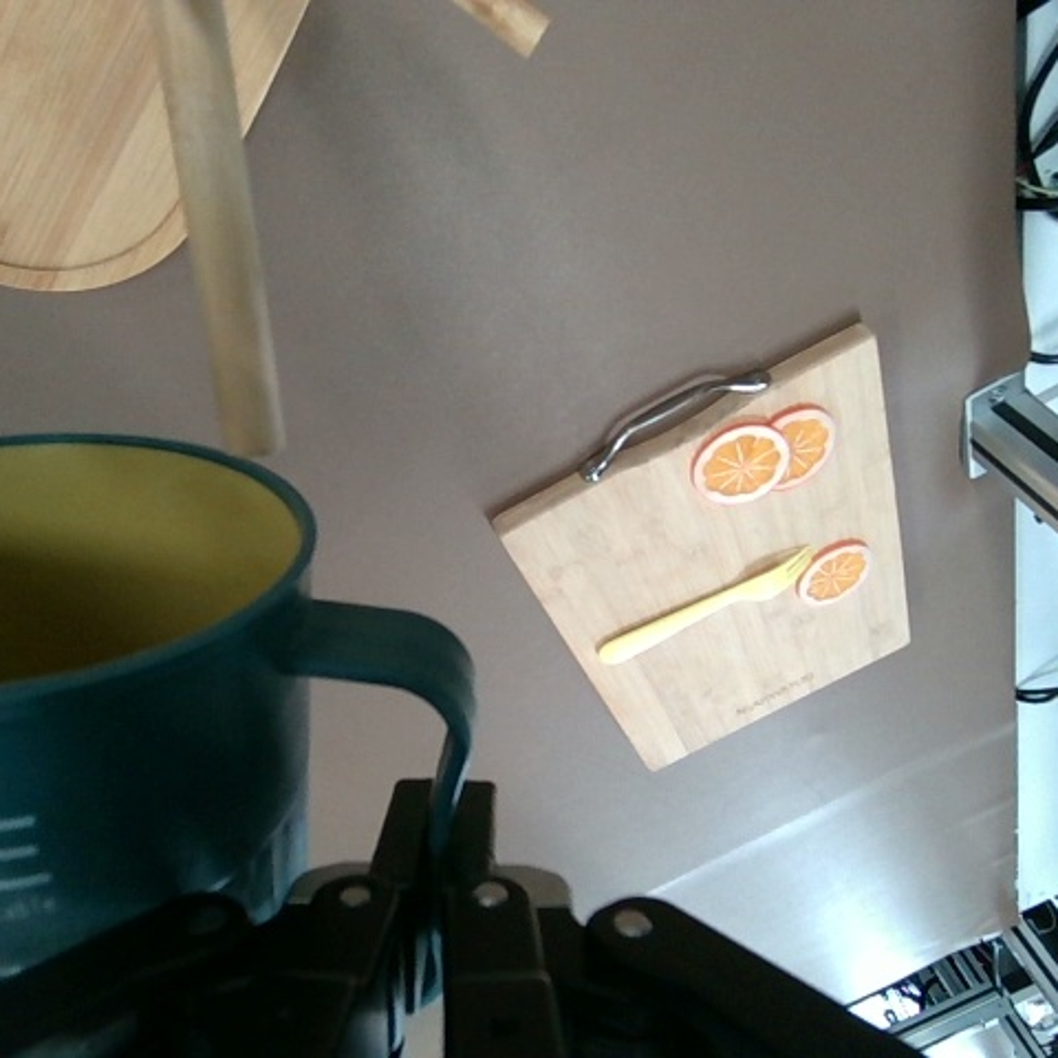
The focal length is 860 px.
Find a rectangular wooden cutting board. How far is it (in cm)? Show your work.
Location: (618, 549)
Endpoints: (571, 648), (892, 477)
Size in the image = sqrt((892 - 571)**2 + (648 - 477)**2) = 364 px
Real size ~ 23.7 cm
Distance = focal length * real size / size in the image = 860 * 23.7 / 364 = 56.0 cm
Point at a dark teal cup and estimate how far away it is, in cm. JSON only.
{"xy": [56, 640], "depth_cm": 16.6}
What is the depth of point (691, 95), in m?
0.37
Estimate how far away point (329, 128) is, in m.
0.34
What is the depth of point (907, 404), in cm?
53.3
